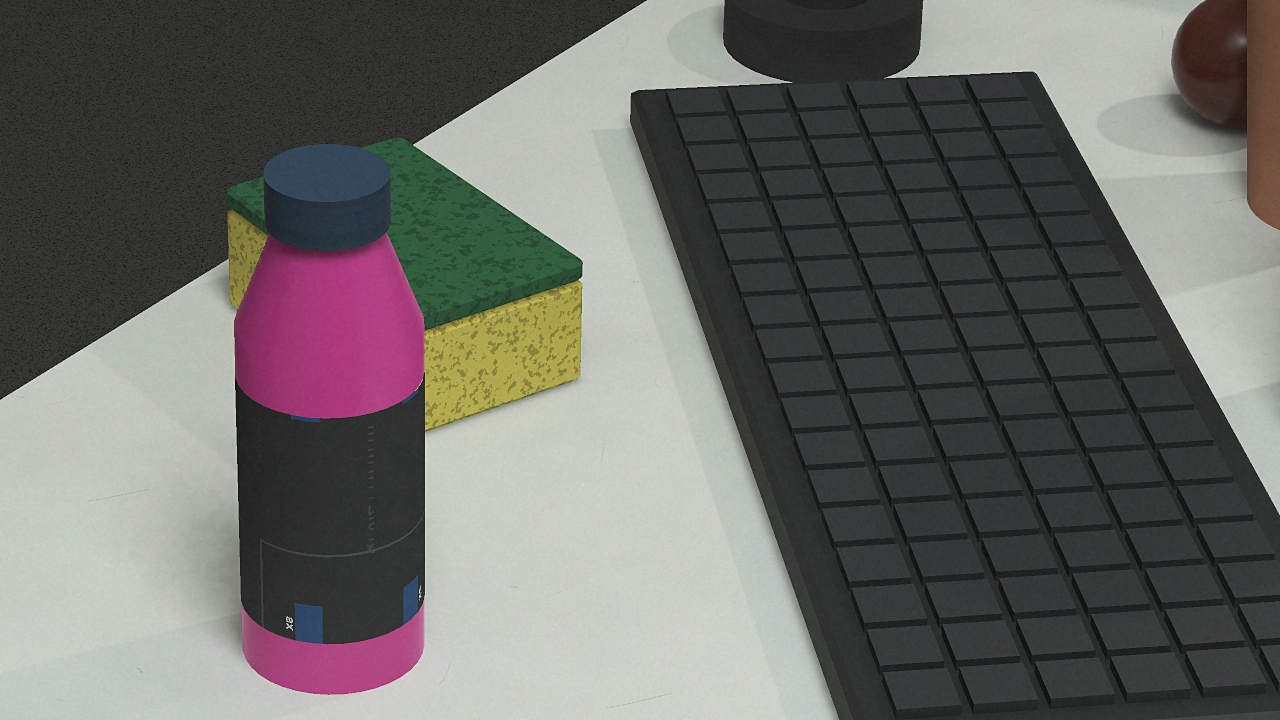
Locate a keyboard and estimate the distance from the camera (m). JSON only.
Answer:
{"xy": [966, 405], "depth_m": 1.126}

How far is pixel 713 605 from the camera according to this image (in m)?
1.068

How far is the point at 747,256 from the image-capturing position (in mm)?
1196

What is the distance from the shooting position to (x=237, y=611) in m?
1.060

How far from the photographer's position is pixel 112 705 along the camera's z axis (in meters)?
1.022

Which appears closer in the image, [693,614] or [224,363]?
[693,614]

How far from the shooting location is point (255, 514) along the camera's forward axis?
101.2 cm

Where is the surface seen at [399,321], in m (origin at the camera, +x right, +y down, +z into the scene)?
(-0.057, -0.009, 0.990)

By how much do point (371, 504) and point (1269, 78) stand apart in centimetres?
35.9

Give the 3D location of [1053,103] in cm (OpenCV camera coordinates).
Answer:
(13.2, -8.2, 132.7)

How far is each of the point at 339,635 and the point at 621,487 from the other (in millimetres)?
123

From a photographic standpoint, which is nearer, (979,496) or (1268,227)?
(979,496)

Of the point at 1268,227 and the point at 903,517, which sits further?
the point at 1268,227

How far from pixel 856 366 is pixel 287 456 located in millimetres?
206

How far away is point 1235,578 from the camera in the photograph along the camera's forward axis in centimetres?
105.3

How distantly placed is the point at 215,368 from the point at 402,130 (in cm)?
194.0

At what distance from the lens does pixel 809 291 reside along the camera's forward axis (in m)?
1.181

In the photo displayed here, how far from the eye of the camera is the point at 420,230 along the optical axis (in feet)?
3.804
